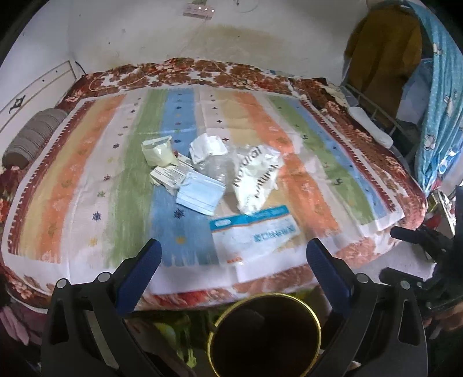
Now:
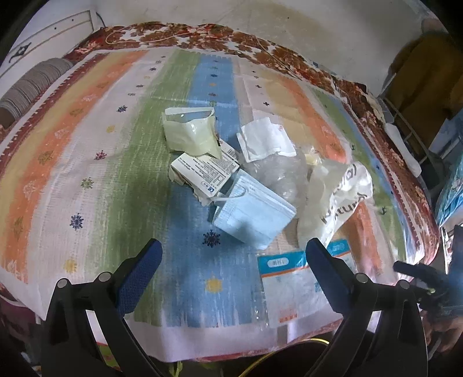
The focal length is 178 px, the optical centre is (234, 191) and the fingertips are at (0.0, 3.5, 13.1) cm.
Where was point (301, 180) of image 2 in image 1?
[230, 167]
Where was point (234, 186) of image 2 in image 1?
[185, 178]
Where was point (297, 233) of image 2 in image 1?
[237, 203]
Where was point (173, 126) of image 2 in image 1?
[148, 151]
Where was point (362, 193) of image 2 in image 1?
[274, 164]
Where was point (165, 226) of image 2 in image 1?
[150, 210]
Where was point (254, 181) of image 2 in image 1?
[196, 173]
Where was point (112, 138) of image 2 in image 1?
[112, 166]
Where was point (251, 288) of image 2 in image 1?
[205, 241]
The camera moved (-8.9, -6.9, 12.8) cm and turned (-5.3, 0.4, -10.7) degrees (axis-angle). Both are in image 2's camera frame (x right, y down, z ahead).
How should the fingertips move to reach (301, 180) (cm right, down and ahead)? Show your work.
Same point in image 1: (230, 167)
Lens distortion: small
Without the rotation = (230, 167) rotated by (5.3, -0.4, 10.7) degrees = (235, 150)
Parallax in x = 235 − 301 = -66 px
Pixels from centre = 235 − 234 = 1 px
Depth = (focal length × move right − pixels from centre × move ahead) ÷ parallax = (178 × (-8.9) − 1 × 12.8) ÷ (-66) = (-1584.2 − 12.8) ÷ (-66) = -1597 ÷ (-66) = 24.2 cm
Right of the camera ≈ 9.7 cm
Down from the camera ≈ -1.7 cm
From the fingertips = (right, down, depth) − fingertips = (9.7, -1.7, 24.2) − (0.0, 3.5, 13.1) = (9.7, -5.2, 11.1) cm
Between the fingers? no
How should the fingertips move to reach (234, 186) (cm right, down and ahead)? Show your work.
Same point in image 1: (185, 178)
Lens distortion: small
Without the rotation = (185, 178) rotated by (5.3, -0.4, 10.7) degrees = (188, 152)
Parallax in x = 188 − 234 = -46 px
Pixels from centre = 188 − 234 = -46 px
Depth = (focal length × move right − pixels from centre × move ahead) ÷ parallax = (178 × (-8.9) − (-46) × 12.8) ÷ (-46) = (-1584.2 − (-588.8)) ÷ (-46) = -995.4 ÷ (-46) = 21.6 cm
Right of the camera = (x − centre x) × depth ÷ focal length = (234 − 234) × 21.6 ÷ 178 = 0.0 cm
Down from the camera = (y − centre y) × depth ÷ focal length = (186 − 191) × 21.6 ÷ 178 = -0.6 cm
From the fingertips = (right, down, depth) − fingertips = (0.0, -0.6, 21.6) − (0.0, 3.5, 13.1) = (0.0, -4.1, 8.5) cm
Between the fingers? no
